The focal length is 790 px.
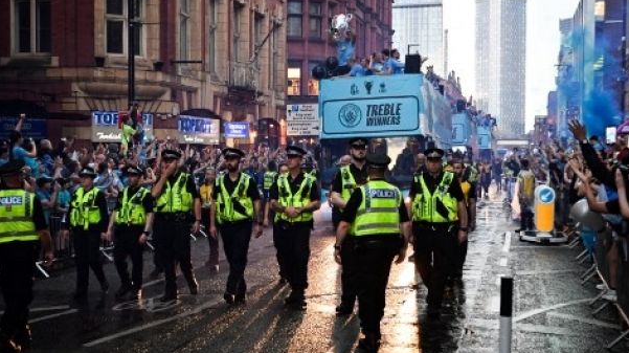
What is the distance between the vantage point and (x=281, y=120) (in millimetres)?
40441

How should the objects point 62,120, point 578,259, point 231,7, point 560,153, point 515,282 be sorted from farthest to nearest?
1. point 231,7
2. point 62,120
3. point 560,153
4. point 578,259
5. point 515,282

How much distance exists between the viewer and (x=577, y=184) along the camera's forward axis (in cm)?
1290

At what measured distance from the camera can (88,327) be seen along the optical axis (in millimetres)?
8847

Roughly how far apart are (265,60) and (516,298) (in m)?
28.1

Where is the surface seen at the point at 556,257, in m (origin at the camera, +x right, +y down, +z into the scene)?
(4.82, 1.61, 15.79)

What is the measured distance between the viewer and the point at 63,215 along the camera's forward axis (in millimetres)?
14647

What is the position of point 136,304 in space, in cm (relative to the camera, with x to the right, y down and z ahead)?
(-230, 165, 1030)

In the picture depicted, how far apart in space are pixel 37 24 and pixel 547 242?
17.2 meters

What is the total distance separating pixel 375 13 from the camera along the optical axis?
6049 centimetres

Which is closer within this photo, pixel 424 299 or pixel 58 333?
pixel 58 333

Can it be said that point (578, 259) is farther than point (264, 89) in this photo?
No

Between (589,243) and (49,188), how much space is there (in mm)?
9563

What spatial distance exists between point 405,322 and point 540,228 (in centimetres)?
1078

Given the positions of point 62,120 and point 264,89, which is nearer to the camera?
point 62,120

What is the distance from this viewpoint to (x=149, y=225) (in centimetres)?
1056

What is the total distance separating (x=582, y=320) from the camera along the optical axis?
933 centimetres

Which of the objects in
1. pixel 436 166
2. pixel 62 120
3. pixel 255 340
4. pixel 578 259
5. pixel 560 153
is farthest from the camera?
pixel 62 120

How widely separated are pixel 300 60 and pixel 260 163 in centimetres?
2465

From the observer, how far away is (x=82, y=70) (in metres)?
24.8

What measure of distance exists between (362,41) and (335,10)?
7.45 m

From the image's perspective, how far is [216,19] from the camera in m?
32.0

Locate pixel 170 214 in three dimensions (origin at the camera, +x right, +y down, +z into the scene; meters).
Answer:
(-1.92, 0.50, 10.58)
